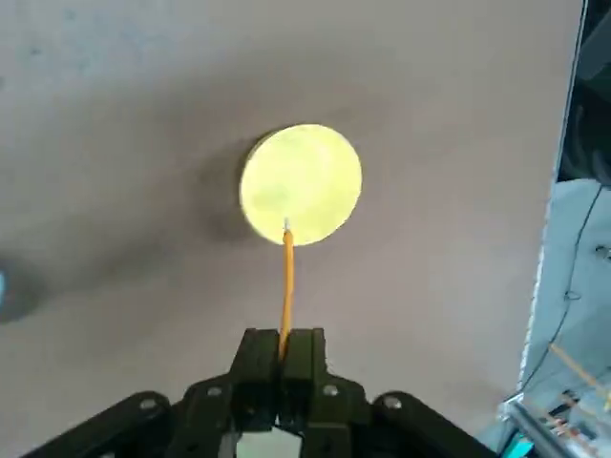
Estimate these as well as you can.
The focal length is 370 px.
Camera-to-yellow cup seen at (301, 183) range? Roughly 386 mm from the viewpoint.
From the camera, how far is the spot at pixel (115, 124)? Estimated at 307 mm.
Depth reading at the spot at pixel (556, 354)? Roughly 2369 mm from the viewpoint.
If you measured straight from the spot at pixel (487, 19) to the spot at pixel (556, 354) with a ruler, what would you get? Approximately 2639 mm.
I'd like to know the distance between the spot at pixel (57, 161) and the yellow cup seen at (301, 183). Straight line: 217 mm.
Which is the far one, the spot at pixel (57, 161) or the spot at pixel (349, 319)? I think the spot at pixel (349, 319).
